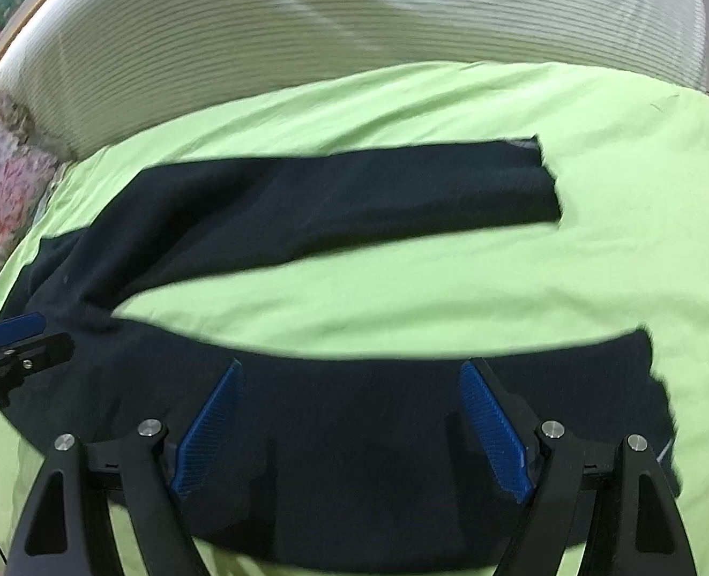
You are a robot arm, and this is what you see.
the surface at (x=480, y=155)/the surface at (x=349, y=103) closer to camera: The surface at (x=480, y=155).
the surface at (x=560, y=266)/the surface at (x=381, y=51) closer to camera: The surface at (x=560, y=266).
the surface at (x=412, y=240)/the surface at (x=205, y=223) closer to camera: The surface at (x=412, y=240).
